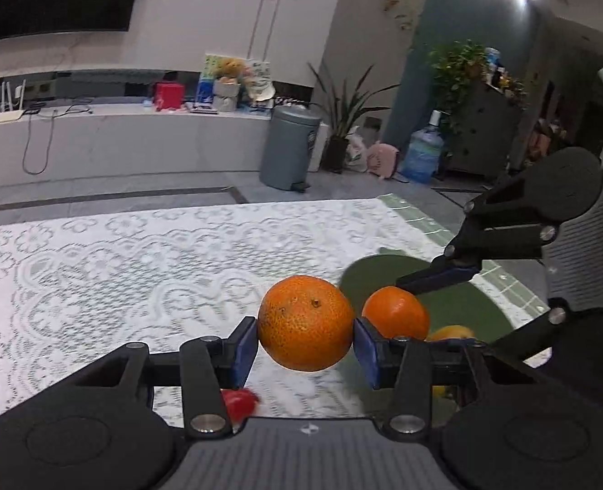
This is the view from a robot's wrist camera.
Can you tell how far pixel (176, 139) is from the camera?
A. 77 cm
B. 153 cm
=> B
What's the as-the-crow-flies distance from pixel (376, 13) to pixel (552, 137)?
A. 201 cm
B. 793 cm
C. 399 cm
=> C
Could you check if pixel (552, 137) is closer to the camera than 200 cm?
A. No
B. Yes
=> A
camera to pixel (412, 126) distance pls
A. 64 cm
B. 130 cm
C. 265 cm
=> C
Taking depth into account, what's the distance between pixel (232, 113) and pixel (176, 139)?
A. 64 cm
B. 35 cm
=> B
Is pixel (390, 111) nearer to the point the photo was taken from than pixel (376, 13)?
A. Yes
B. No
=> B
